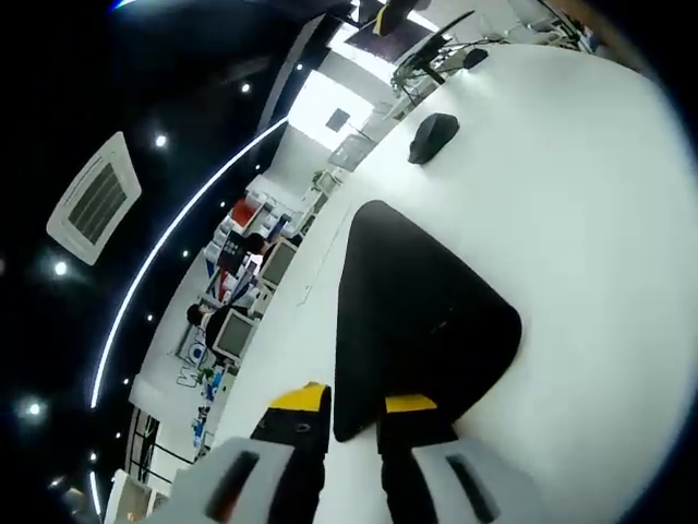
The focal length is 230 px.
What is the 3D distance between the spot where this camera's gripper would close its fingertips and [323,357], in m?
0.108

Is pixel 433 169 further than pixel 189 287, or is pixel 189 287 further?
pixel 189 287

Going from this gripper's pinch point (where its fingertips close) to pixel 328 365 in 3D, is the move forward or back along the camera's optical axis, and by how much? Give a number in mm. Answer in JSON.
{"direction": "forward", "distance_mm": 80}

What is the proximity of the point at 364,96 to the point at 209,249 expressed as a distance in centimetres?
457.8

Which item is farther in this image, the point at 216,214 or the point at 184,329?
the point at 216,214

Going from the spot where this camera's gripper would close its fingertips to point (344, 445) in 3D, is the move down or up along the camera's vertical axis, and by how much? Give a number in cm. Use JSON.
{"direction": "down", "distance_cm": 6.1}

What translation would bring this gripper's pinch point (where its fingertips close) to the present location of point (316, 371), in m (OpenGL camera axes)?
(-0.034, -0.045, -0.093)

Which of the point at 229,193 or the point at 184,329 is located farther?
the point at 229,193

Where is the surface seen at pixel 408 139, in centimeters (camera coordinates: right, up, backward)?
(12.1, 30.2, -42.8)

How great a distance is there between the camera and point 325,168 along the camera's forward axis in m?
5.314

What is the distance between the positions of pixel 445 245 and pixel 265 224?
18.051 feet

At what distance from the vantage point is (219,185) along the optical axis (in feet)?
13.122

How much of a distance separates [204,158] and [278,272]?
2.862 meters

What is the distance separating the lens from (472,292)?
9.2cm

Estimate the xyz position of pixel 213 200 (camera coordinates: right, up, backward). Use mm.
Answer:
(-2970, 1629, -4025)

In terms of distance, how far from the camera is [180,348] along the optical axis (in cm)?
351.4

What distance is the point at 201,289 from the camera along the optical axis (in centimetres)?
412.3

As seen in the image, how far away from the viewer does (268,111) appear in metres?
3.670

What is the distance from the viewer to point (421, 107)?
1.745ft

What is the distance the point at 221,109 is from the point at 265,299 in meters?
3.018

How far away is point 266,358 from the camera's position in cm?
45.1

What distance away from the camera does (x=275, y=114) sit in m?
4.063

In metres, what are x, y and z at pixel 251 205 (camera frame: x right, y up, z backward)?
(-2.467, 1.729, -4.995)

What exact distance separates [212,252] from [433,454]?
504.1cm

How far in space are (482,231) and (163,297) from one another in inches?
204.05

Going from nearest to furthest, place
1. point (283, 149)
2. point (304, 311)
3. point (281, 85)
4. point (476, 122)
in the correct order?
point (476, 122), point (304, 311), point (281, 85), point (283, 149)

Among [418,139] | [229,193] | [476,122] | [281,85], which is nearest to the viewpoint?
[476,122]
